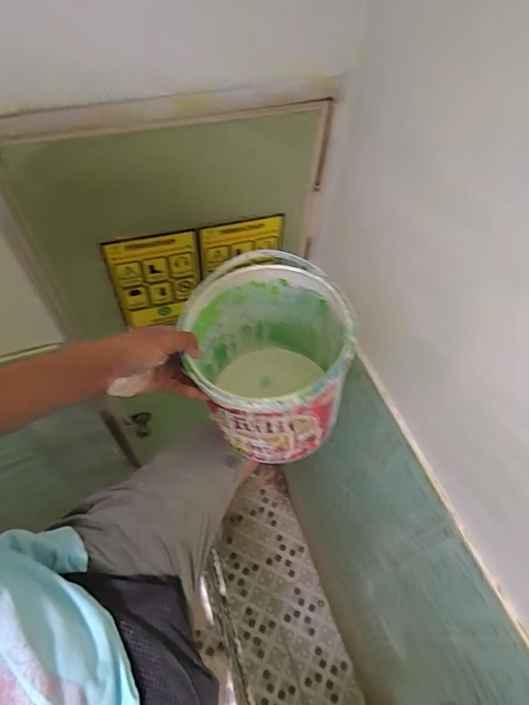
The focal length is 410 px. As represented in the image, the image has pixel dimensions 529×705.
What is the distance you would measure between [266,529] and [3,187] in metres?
2.01

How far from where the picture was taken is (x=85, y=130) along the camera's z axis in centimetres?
73.1

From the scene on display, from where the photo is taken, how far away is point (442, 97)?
30.65 inches

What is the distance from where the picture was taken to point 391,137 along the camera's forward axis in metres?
0.91

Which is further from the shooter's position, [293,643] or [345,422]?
[293,643]

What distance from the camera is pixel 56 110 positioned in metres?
0.72

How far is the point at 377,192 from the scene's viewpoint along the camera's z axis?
44.46 inches

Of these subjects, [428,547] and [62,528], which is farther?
[428,547]

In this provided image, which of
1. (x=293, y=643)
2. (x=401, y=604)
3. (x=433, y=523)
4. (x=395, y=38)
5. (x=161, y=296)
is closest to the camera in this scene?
(x=395, y=38)

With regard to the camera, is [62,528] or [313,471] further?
[313,471]

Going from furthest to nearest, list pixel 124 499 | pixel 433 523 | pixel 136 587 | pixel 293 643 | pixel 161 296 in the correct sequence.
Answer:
pixel 293 643 > pixel 161 296 > pixel 433 523 > pixel 124 499 > pixel 136 587

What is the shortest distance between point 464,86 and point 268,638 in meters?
2.21

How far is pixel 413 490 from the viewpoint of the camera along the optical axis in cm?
93.8

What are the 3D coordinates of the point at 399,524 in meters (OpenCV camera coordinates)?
(0.342, 0.436, 1.032)

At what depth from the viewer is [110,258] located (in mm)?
912

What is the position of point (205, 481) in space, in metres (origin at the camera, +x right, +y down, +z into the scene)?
(-0.077, 0.167, 0.527)

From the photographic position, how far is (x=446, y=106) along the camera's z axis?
0.82 metres

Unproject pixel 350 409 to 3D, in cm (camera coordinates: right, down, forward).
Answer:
(24.0, 16.1, 114.0)

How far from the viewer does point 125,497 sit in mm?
480

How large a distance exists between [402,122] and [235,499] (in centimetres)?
202.9

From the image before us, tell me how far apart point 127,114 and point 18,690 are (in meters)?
0.79

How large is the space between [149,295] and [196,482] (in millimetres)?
626

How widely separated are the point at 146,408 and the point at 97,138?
958mm
